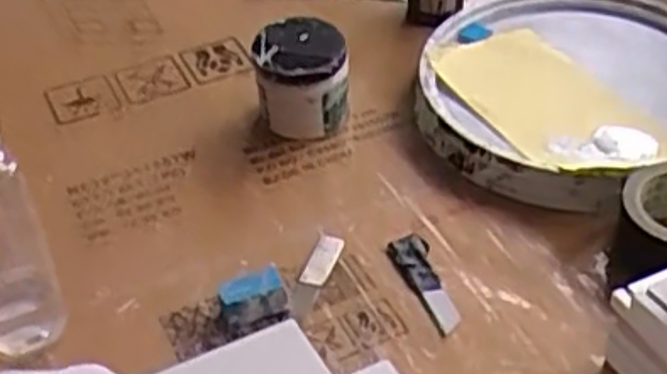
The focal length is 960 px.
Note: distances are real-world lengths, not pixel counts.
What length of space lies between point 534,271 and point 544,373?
9.0cm

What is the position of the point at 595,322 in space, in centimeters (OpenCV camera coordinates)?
(18.8, 9.7, 68.1)

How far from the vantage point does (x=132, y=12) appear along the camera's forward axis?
3.298ft

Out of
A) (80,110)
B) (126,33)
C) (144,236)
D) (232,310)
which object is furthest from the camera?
(126,33)

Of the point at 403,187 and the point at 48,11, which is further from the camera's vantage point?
the point at 48,11

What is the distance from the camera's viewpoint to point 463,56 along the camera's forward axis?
87.6 centimetres

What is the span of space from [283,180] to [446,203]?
140mm

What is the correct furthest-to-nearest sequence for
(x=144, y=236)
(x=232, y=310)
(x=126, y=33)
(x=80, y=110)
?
(x=126, y=33) → (x=80, y=110) → (x=144, y=236) → (x=232, y=310)

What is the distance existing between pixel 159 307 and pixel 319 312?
4.59 inches

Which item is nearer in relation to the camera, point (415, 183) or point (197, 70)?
point (415, 183)

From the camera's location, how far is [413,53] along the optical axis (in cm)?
91.9

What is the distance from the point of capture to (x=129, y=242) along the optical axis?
772mm

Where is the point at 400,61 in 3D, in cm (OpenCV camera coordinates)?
(6.5, -12.0, 92.9)

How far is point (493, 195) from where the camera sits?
0.78m

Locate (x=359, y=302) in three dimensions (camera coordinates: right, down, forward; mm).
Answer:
(19, 85, 708)

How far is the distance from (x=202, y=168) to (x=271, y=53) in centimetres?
11.4

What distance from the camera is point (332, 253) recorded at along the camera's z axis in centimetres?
73.1

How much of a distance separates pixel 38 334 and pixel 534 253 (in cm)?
36.3

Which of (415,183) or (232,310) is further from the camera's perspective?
(415,183)

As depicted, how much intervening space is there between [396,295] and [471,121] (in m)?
0.18

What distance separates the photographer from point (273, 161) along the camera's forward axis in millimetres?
831

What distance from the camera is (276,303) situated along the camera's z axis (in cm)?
69.4

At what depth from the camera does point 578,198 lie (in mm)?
755
